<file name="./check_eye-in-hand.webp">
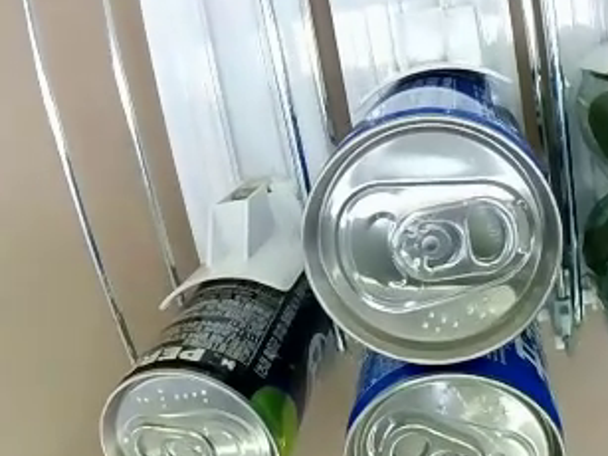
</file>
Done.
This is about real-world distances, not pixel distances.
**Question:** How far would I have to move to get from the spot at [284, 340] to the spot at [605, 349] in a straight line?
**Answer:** About 157 millimetres

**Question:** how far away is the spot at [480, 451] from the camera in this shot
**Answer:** About 150 millimetres

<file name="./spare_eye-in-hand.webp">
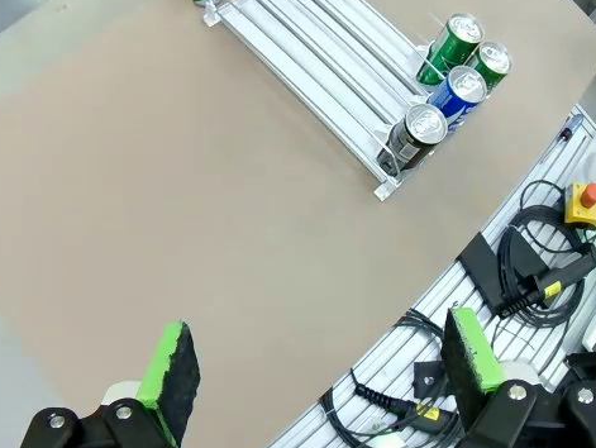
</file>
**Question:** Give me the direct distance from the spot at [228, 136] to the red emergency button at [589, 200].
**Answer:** About 653 millimetres

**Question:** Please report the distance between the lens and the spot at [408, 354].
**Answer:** About 705 millimetres

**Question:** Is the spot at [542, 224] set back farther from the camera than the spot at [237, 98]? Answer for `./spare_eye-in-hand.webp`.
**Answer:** Yes

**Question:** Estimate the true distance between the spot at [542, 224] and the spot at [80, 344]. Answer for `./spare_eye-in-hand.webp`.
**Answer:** About 815 millimetres

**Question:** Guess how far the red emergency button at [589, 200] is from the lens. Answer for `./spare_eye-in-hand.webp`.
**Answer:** About 735 millimetres

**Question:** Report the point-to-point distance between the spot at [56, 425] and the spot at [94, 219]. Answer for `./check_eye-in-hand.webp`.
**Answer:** About 120 millimetres

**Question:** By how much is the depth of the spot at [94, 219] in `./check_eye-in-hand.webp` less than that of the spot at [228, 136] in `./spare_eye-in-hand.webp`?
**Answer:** 284 millimetres

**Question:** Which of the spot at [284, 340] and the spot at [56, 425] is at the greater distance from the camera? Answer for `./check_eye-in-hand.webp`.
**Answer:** The spot at [56, 425]

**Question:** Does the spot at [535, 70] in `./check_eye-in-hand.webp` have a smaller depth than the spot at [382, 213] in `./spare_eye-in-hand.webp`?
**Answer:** Yes

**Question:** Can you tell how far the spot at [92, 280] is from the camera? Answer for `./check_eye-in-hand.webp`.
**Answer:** About 323 millimetres

